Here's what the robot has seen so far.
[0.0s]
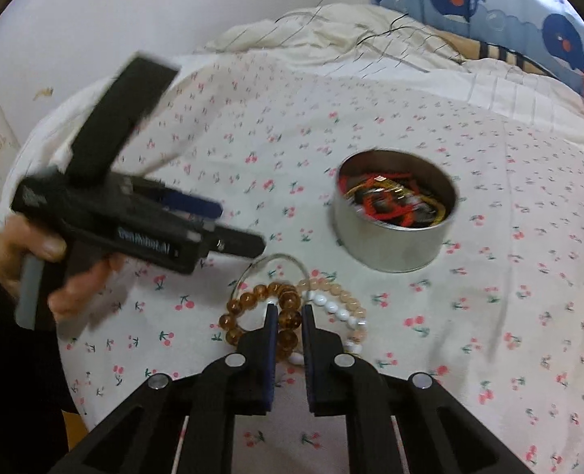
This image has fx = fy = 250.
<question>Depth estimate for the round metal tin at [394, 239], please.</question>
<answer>153 mm.</answer>
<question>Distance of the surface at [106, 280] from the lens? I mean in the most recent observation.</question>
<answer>139 mm.</answer>
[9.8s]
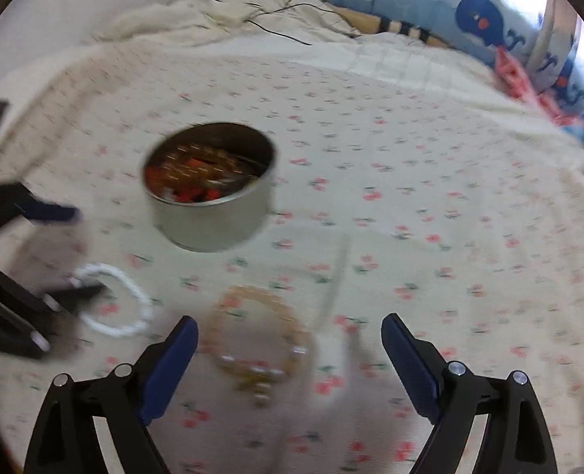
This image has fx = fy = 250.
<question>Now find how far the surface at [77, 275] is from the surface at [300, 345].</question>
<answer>176 mm.</answer>
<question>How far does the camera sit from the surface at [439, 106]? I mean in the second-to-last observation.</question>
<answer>334 mm.</answer>
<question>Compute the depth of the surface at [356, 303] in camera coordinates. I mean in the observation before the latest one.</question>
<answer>165 mm.</answer>
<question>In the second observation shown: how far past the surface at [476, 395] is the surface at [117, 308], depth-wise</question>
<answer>86 mm.</answer>
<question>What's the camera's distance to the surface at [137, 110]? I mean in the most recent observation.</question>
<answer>269 mm.</answer>
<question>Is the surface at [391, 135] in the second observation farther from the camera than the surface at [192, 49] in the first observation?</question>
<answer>No.</answer>
